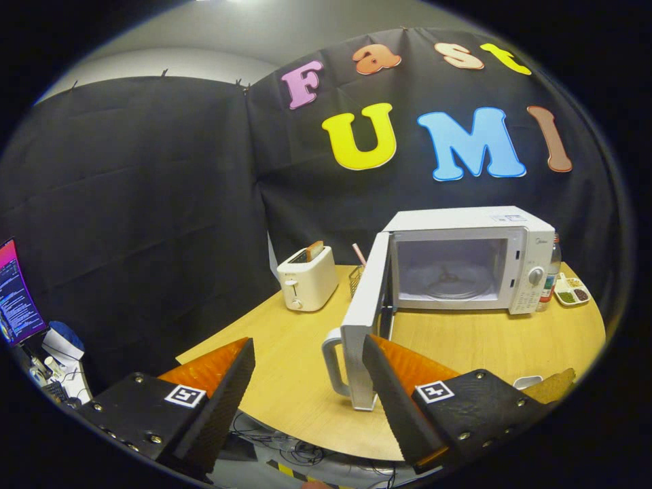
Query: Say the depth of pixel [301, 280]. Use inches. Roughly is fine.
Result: Close to 24 inches.
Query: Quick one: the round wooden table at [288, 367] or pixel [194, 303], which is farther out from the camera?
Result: It's pixel [194, 303].
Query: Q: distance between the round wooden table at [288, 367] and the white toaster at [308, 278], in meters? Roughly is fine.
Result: Somewhere around 0.27 meters.
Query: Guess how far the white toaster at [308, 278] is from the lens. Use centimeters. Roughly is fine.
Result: That's 59 centimeters.
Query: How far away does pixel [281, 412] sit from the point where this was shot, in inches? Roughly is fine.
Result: 11 inches or so.
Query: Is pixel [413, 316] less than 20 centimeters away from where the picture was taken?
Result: No
